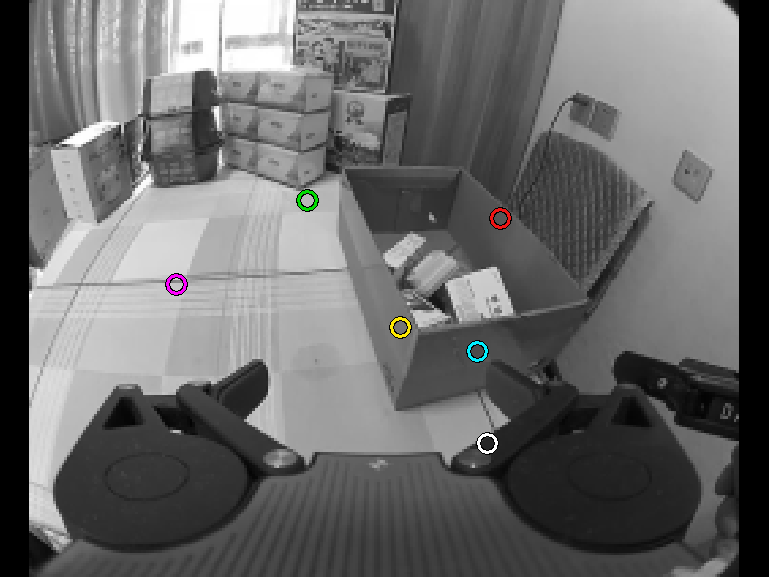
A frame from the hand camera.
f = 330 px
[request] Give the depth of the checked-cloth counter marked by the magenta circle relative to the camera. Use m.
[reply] 0.44
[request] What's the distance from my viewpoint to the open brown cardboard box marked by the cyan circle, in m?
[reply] 0.30
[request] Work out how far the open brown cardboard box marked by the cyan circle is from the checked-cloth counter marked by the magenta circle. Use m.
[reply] 0.43
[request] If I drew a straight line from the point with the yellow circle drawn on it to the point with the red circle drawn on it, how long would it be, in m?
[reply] 0.27
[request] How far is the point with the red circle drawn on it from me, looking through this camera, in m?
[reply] 0.46
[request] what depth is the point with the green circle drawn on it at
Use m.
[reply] 0.65
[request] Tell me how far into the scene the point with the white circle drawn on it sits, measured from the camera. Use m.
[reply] 0.06
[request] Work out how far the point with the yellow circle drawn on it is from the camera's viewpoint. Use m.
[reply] 0.29
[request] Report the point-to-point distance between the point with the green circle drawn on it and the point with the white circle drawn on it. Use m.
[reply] 0.64
